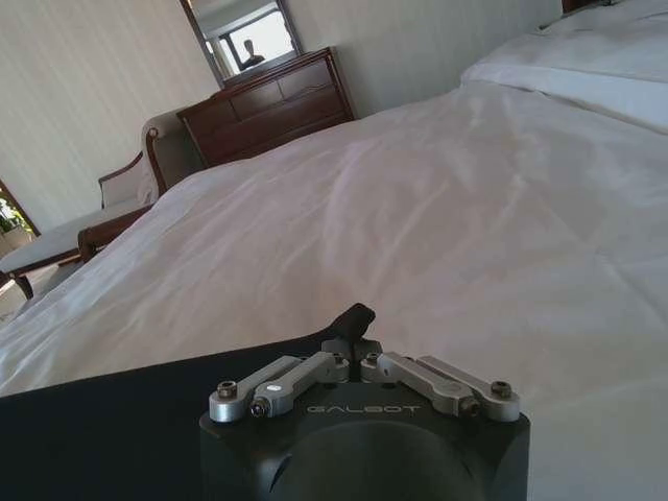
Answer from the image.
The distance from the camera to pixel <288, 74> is 269 centimeters.
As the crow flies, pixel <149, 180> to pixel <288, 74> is 126 centimeters.
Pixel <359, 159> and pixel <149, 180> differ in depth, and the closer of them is pixel <359, 159>.
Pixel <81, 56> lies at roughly 321 centimeters from the camera.
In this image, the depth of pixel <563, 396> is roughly 24 centimeters.
